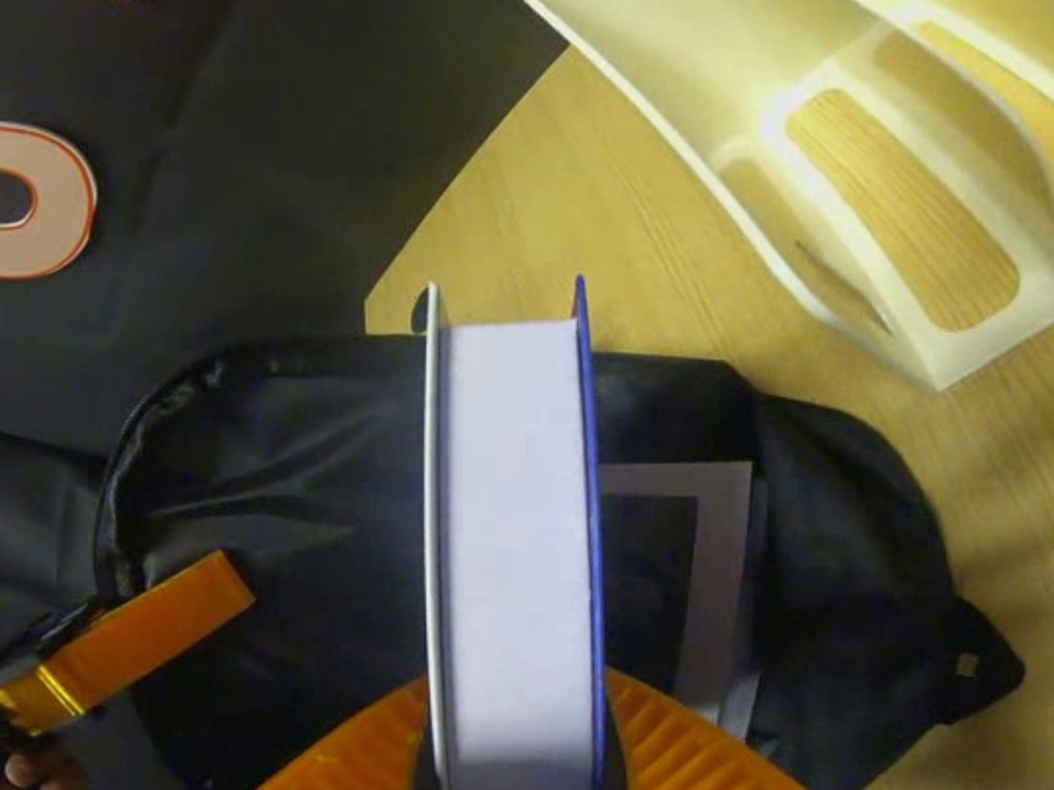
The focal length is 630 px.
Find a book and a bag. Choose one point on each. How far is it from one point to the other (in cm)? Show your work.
Book: pixel (515, 585), depth ≈ 11.7 cm
Bag: pixel (300, 526), depth ≈ 20.5 cm
Difference across the image ≈ 7.1 cm
Depth difference = 20.5 − 11.7 = 8.8 cm
Straight-line distance = √(difference across the image² + depth difference²) = √(7.1² + 8.8²) = 11.3 cm
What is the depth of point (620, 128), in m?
0.41
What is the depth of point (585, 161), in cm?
44.1
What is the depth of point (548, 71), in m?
0.51
